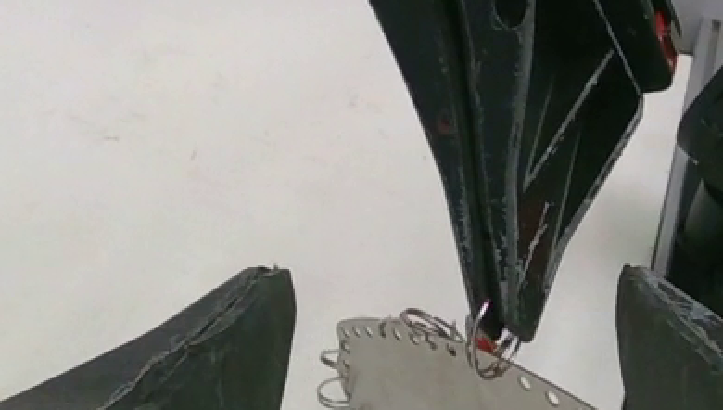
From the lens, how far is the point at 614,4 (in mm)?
190

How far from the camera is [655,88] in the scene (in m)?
0.202

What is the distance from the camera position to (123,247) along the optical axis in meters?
0.532

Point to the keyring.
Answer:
(492,364)

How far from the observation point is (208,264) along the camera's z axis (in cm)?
52.1

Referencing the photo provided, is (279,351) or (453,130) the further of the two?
(453,130)

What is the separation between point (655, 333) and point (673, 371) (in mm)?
10

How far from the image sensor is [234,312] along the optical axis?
0.395 feet

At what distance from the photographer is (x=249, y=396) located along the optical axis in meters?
0.127

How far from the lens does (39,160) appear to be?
0.588 meters

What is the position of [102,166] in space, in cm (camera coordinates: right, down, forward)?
(-17.7, -2.7, 58.3)

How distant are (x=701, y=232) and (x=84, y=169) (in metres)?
0.418

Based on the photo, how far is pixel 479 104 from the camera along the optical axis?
176 millimetres

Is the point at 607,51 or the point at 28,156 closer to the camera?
the point at 607,51

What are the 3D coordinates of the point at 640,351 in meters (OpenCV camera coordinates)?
(0.045, 0.024, 0.127)

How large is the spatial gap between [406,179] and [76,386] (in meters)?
0.482

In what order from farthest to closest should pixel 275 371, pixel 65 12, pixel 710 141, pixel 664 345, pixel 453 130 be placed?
pixel 65 12 → pixel 710 141 → pixel 453 130 → pixel 275 371 → pixel 664 345

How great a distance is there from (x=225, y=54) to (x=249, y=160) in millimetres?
132
